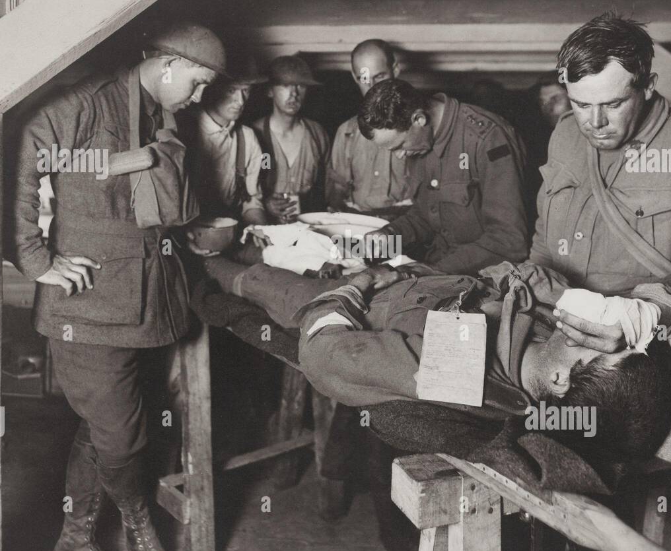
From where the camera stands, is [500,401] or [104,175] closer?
[500,401]

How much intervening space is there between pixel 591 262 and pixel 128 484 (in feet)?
6.79

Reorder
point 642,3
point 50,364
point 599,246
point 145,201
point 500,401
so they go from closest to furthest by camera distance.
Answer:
point 500,401
point 599,246
point 145,201
point 642,3
point 50,364

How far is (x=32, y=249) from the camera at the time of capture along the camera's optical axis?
2.56m

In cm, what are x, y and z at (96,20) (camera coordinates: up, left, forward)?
(88, 82, 238)

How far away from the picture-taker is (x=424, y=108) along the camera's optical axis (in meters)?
2.86

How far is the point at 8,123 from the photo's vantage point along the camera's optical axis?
251 cm

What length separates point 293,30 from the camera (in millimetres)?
3467

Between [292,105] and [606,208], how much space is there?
71.3 inches

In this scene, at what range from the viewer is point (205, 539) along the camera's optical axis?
10.2 ft

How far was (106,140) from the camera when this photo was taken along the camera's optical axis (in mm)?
2656

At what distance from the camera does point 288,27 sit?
3.47 metres

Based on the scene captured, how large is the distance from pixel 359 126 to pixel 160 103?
0.82m

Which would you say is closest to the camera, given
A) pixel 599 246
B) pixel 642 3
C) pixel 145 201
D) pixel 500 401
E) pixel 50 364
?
pixel 500 401

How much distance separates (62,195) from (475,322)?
169 centimetres

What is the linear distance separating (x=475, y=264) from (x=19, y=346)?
299 cm

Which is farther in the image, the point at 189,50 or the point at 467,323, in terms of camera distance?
the point at 189,50

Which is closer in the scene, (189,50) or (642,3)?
(189,50)

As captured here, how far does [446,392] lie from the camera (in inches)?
69.4

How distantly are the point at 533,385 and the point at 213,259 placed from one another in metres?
1.63

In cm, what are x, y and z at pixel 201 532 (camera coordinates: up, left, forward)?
(-117, 60, 309)

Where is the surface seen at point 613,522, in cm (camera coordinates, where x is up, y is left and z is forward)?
(-54, -61, 146)

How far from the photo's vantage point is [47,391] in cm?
410
